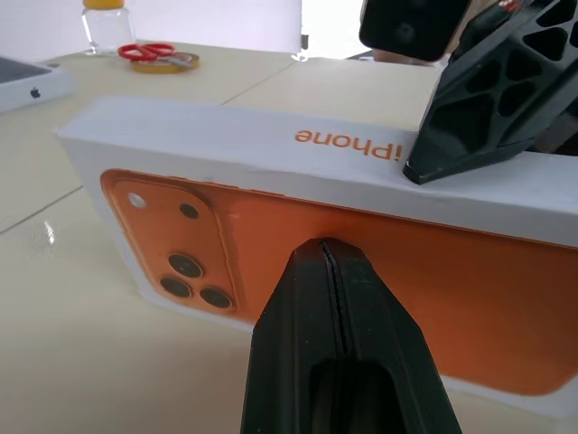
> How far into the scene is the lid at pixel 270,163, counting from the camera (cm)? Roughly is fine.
Approx. 10 cm.
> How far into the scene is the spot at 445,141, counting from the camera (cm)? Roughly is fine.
Approx. 9 cm.
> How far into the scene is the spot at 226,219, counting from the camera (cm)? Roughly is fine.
Approx. 11 cm.
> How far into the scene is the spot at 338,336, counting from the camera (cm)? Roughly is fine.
Approx. 6 cm.
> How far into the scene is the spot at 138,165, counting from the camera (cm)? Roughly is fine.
Approx. 11 cm.
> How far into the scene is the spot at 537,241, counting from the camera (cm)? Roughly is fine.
Approx. 8 cm.
